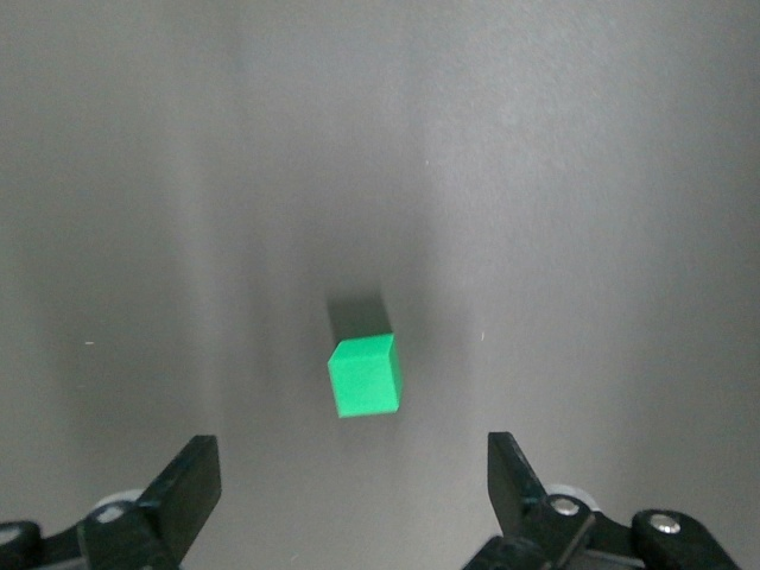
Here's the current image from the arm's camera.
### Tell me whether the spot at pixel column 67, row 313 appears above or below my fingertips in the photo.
above

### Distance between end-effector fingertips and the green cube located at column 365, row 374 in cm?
10

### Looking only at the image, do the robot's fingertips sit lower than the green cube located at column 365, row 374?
yes

